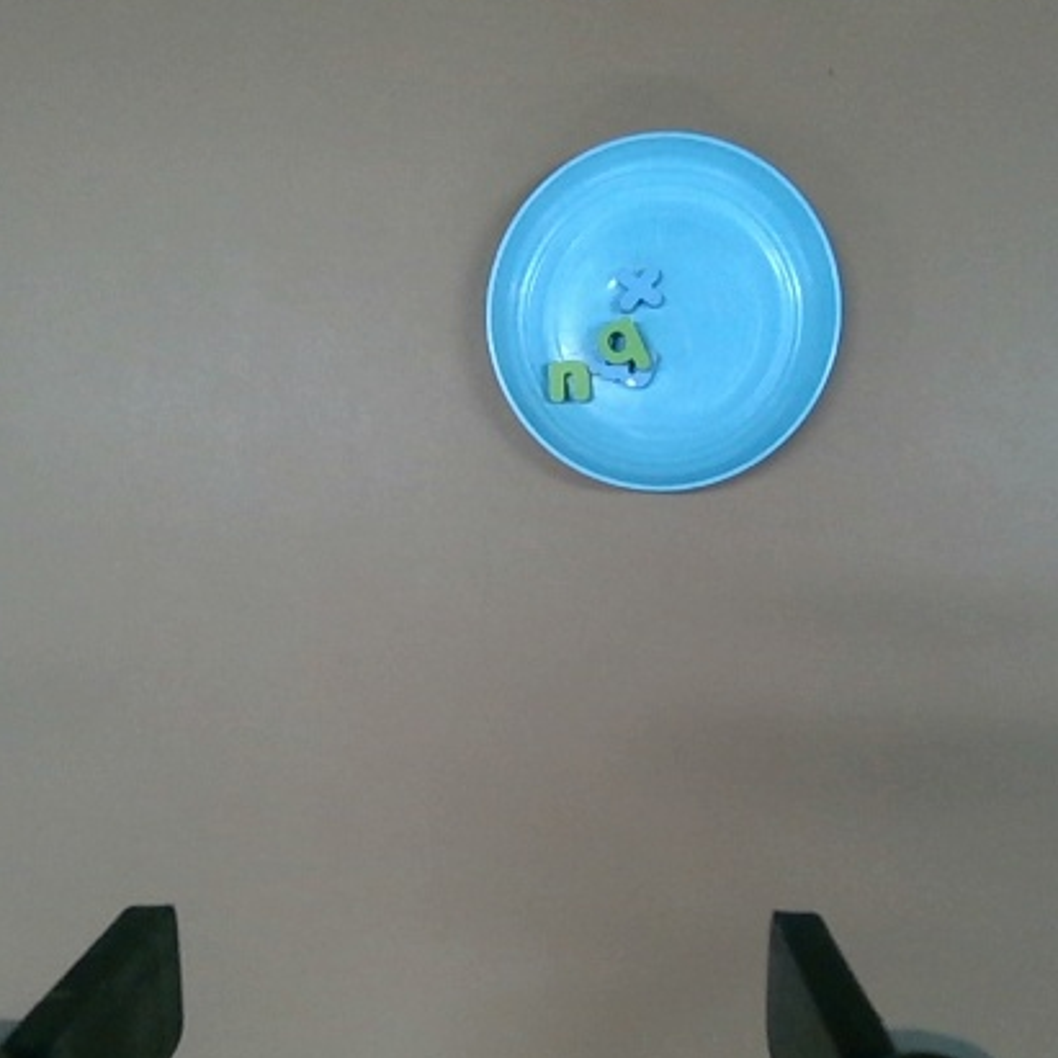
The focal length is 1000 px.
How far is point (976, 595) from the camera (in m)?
0.59
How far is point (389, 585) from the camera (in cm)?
61.0
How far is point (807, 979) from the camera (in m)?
0.13
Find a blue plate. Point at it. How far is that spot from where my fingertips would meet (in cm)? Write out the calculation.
Where the fingertips would meet: at (473, 967), depth ≈ 16.4 cm
Blue plate: at (734, 377), depth ≈ 58.2 cm
Forward = object depth - fingertip depth = 58.2 - 16.4 = 41.8 cm
Right of the fingertips ≈ 12.6 cm
Down from the fingertips ≈ -18.7 cm
Straight-line distance = √(forward² + right² + down²) = √(41.8² + 12.6² + (-18.7)²) = 47.5 cm
